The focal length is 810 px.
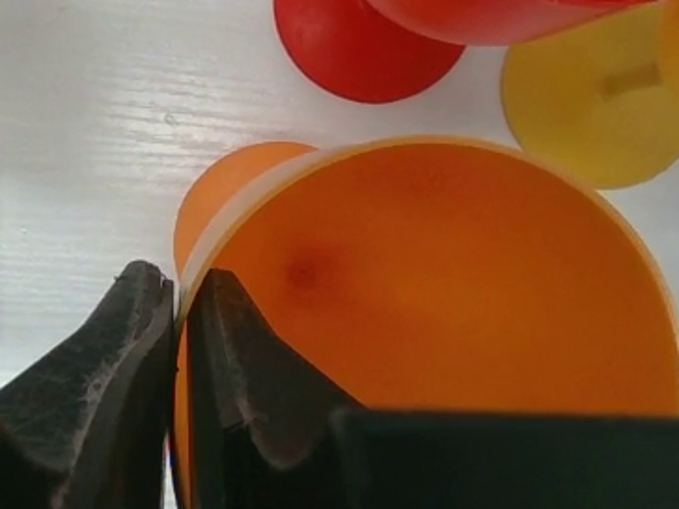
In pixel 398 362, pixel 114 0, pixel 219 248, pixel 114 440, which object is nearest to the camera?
pixel 114 440

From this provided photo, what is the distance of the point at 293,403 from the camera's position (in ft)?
0.281

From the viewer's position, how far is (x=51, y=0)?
0.924ft

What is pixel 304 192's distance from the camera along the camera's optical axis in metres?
0.142

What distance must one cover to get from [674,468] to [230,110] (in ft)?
0.893

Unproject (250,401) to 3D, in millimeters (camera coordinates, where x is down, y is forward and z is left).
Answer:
(15, 85, 10)

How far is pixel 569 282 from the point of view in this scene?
0.149 meters

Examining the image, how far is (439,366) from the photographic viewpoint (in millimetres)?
176

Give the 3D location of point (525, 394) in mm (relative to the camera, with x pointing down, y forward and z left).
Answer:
(26, 163, -34)

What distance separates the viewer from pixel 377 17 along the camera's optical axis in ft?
0.978

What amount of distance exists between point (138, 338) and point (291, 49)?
8.43 inches

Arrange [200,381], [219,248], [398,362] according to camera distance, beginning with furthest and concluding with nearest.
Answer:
1. [398,362]
2. [219,248]
3. [200,381]

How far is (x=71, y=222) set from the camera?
0.949 ft

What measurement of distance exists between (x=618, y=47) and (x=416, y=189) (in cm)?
19.9

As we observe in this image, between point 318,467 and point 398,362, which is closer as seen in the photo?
point 318,467

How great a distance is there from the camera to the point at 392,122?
12.09 inches

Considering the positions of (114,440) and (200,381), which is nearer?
(114,440)

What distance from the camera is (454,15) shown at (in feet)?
0.541

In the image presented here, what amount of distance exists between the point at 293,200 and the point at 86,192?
0.550 feet

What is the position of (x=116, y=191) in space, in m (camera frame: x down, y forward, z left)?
(-0.023, 0.291, 0.083)

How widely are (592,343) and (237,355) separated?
74 mm

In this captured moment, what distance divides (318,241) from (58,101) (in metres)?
0.158

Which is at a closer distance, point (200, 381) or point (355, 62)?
point (200, 381)
